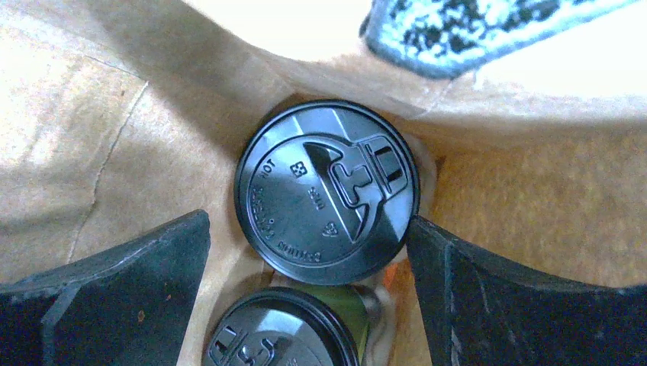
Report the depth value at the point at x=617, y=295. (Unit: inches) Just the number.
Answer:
1.7
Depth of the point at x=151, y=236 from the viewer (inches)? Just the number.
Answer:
4.3
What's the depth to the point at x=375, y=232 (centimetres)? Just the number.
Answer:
14.4
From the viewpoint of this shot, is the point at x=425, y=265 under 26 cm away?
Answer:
Yes
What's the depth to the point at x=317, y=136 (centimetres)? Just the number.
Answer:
14.6
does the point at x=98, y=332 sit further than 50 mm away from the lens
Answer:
Yes
